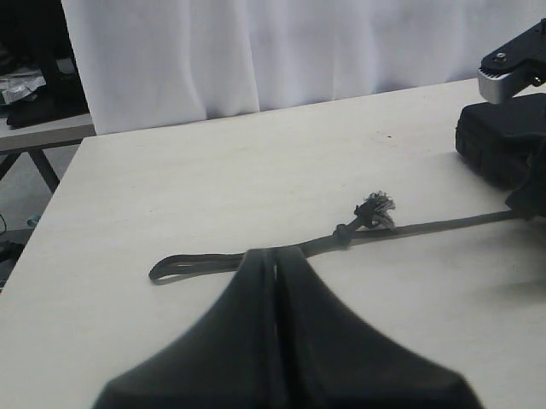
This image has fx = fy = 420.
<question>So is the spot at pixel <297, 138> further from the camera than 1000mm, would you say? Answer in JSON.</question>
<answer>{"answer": false}</answer>
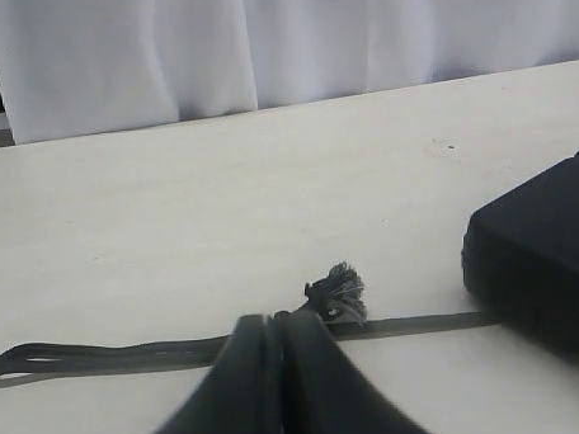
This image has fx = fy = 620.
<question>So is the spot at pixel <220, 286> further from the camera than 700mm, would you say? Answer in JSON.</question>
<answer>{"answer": false}</answer>
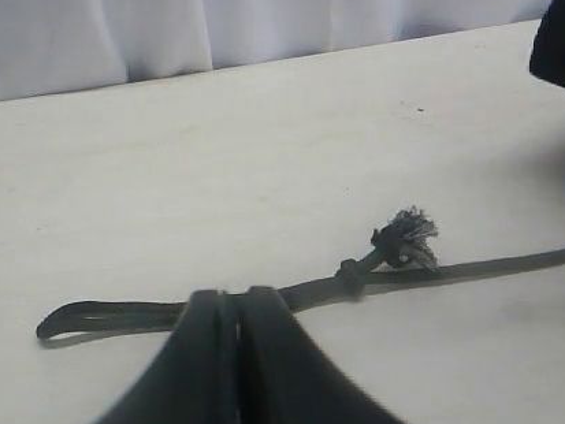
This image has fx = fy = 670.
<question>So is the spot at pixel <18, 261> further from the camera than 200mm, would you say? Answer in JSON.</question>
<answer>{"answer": true}</answer>
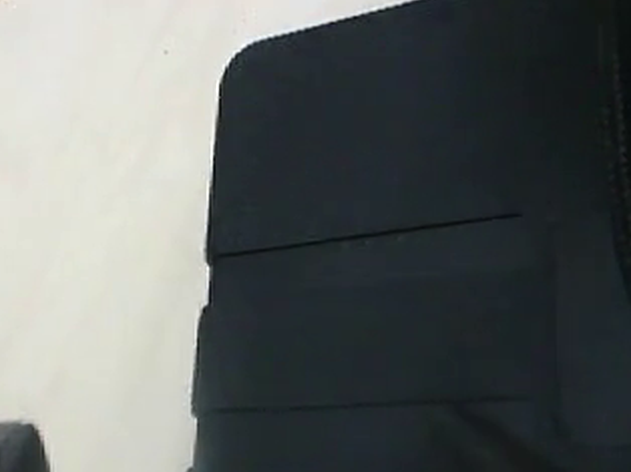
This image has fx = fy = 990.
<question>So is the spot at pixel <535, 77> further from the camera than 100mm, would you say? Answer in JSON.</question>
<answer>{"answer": true}</answer>
